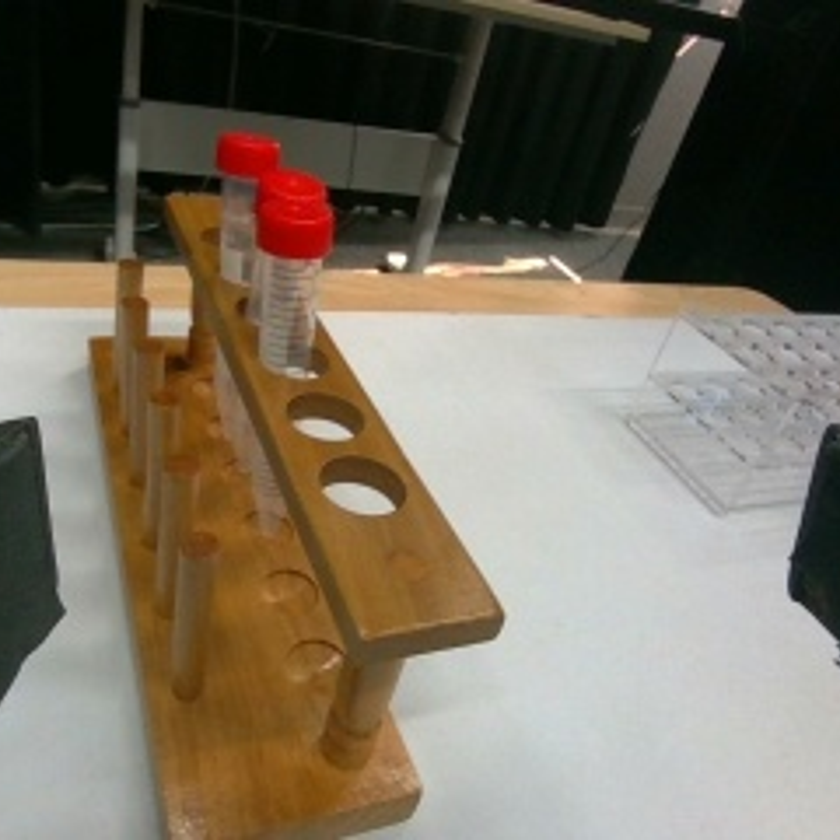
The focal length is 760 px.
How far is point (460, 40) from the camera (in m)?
2.068
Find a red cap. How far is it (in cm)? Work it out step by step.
Position in the image: (295, 222)
Opposite edges: (260, 229), (330, 229)
Size in pixels = 330 − 260 = 70 px
Real size ≈ 1.9 cm
Depth = focal length × real size ÷ size in pixels = 760 × 1.9 ÷ 70 = 20.6 cm
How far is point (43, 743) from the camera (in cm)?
20.9
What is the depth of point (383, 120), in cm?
216.3
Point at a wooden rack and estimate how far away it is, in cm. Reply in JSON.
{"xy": [285, 617], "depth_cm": 24.3}
